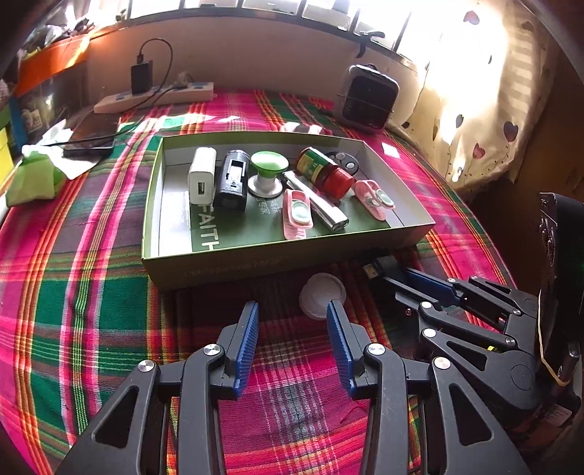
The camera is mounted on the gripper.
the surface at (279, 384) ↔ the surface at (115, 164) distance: 0.272 m
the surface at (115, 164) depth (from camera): 0.187 m
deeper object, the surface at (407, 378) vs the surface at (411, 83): the surface at (411, 83)
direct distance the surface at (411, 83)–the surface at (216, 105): 0.562 m
